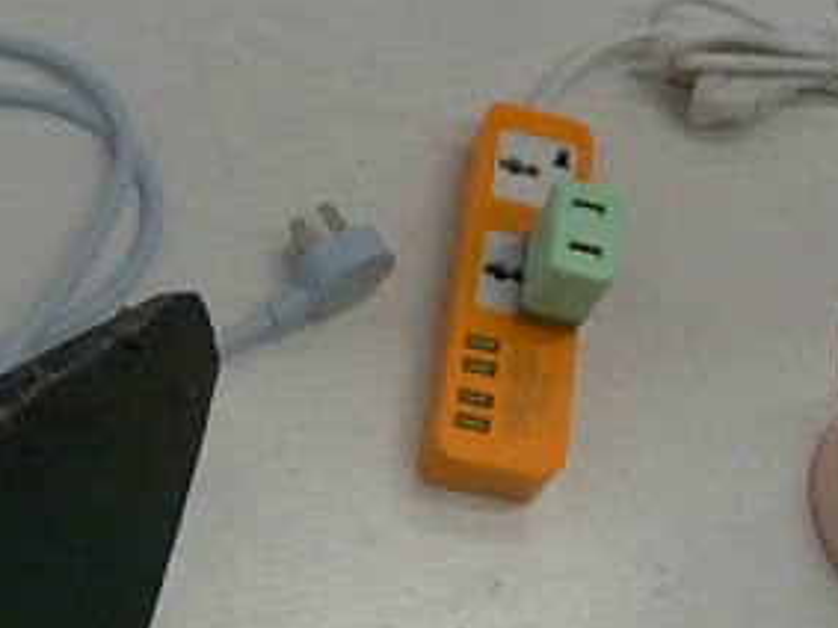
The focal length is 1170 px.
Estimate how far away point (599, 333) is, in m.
0.487
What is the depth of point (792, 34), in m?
0.576
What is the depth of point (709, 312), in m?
0.510
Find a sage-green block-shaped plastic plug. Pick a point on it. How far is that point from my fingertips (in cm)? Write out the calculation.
Where the fingertips would meet: at (525, 325), depth ≈ 14.9 cm
Sage-green block-shaped plastic plug: at (572, 256), depth ≈ 41.2 cm
Forward = object depth - fingertip depth = 41.2 - 14.9 = 26.3 cm
Right of the fingertips ≈ 0.7 cm
Down from the fingertips ≈ 0.5 cm
Total distance = √(forward² + right² + down²) = √(26.3² + 0.7² + 0.5²) = 26.3 cm
